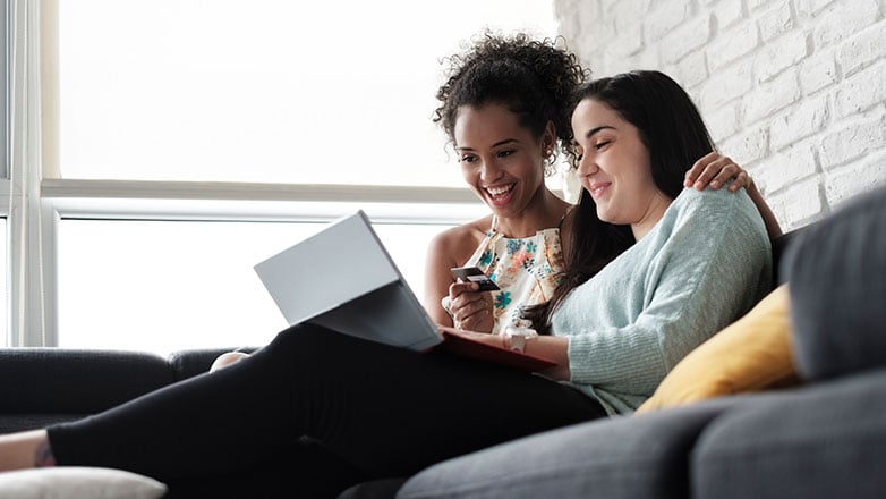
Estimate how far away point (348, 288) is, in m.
1.73
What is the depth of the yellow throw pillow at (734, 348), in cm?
133.3
